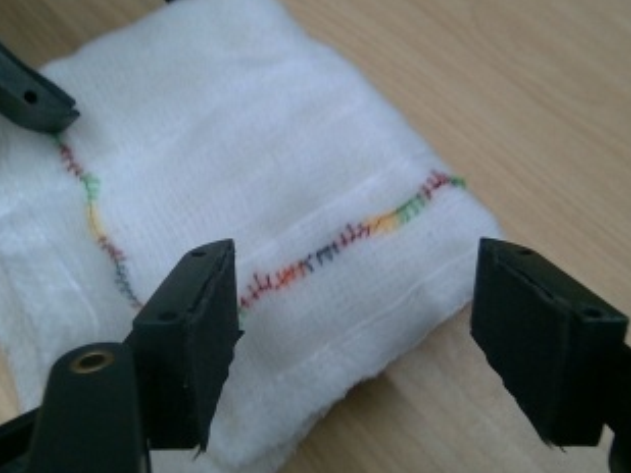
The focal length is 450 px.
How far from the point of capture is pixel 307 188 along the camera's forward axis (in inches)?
4.73

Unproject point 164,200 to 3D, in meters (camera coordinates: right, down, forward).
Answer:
(-0.042, -0.010, 0.123)

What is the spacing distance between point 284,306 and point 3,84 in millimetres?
95

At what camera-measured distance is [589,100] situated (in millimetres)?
194

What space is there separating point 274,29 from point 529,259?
0.355 feet

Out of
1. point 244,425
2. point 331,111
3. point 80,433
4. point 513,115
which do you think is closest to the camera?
point 80,433

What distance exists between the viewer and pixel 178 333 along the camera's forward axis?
64mm

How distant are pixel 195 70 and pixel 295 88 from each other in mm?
32

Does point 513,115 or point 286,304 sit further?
point 513,115

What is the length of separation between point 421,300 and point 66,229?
9.8 cm

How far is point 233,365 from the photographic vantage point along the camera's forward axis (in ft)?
0.357

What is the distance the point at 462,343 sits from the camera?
138 millimetres

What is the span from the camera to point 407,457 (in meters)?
0.122

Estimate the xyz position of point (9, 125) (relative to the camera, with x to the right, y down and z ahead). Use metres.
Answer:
(-0.094, -0.034, 0.136)

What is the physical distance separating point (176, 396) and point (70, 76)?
11.9 centimetres

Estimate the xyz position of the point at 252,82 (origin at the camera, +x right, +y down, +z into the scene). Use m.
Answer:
(-0.019, -0.046, 0.132)

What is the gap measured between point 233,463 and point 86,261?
0.065 m

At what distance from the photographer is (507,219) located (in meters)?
0.162

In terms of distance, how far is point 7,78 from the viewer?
0.118 meters

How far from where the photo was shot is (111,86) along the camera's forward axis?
0.450ft

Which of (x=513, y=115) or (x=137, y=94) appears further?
(x=513, y=115)

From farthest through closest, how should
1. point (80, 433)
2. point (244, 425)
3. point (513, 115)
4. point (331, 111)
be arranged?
point (513, 115)
point (331, 111)
point (244, 425)
point (80, 433)
